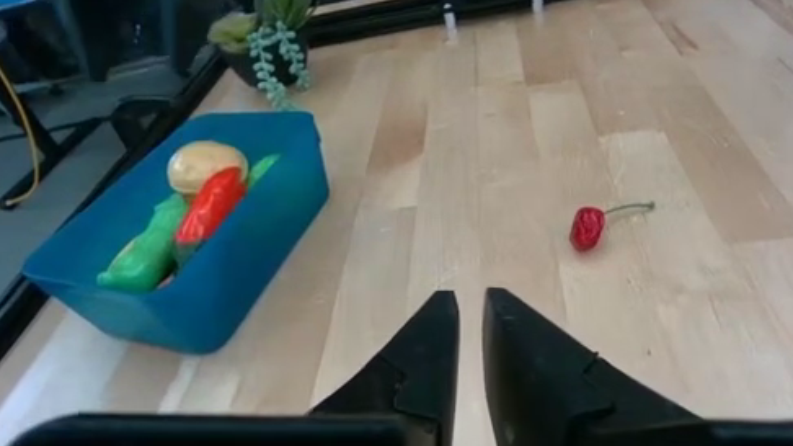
Centering the tool tip on the tan potato @ (201, 159) calls for a sideways translation of 16.7 centimetres left.
Seen from the camera, the tan potato @ (201, 159) lies at a depth of 37.1 centimetres.
